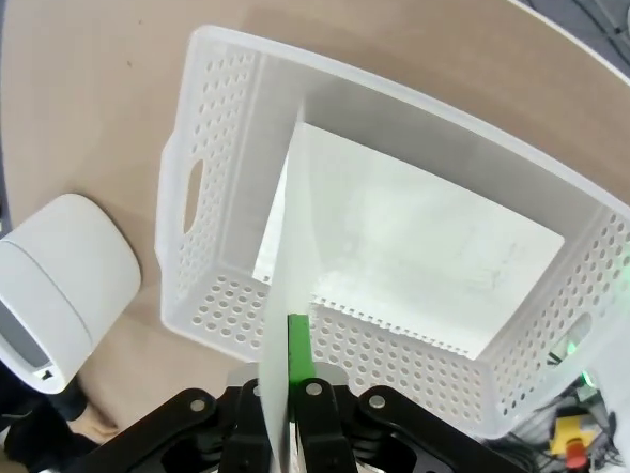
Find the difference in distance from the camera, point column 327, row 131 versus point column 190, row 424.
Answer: Point column 327, row 131 is farther by 16.1 cm.
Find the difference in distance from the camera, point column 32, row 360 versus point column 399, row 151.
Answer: Point column 32, row 360 is farther by 5.6 cm.
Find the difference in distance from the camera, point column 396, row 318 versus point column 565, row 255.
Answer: Point column 396, row 318 is farther by 6.3 cm.
